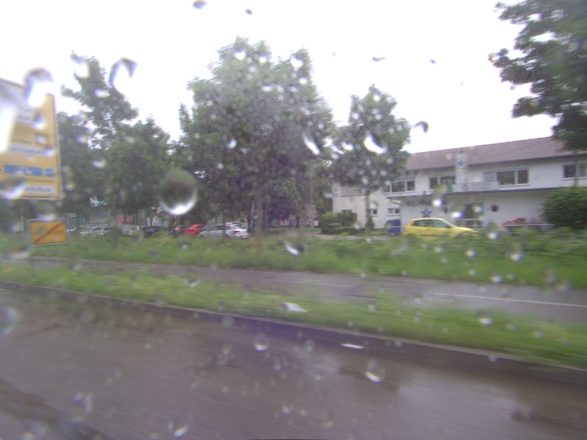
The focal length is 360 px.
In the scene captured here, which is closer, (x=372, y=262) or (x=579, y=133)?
(x=372, y=262)

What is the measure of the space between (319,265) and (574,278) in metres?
5.67

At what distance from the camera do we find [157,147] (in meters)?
17.2

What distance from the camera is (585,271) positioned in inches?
304

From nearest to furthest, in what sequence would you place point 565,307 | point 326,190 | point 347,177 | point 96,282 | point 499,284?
1. point 565,307
2. point 499,284
3. point 96,282
4. point 347,177
5. point 326,190

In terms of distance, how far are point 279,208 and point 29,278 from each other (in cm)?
3350

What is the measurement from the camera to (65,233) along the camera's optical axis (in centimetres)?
1025

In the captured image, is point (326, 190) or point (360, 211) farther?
point (326, 190)

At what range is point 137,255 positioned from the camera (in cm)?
1492

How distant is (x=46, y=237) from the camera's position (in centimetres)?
982

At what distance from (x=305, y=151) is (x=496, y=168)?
29287 mm

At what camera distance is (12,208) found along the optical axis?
942 cm

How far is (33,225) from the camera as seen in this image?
9567 millimetres

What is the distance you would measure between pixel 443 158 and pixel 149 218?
155ft

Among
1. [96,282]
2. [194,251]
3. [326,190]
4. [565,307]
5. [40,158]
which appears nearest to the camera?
[565,307]

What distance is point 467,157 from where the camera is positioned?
32.7 meters

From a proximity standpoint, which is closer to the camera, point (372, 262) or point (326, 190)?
point (372, 262)

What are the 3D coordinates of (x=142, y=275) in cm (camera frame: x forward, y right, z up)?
(786, -332, -119)

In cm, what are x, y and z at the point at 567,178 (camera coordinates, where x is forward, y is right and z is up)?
(3428, 2561, 378)

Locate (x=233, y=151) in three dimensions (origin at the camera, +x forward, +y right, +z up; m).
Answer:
(13.07, -2.16, 2.38)

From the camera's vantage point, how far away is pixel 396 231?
29.7 metres

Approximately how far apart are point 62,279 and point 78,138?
10.7 meters

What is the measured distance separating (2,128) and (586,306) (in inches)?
691
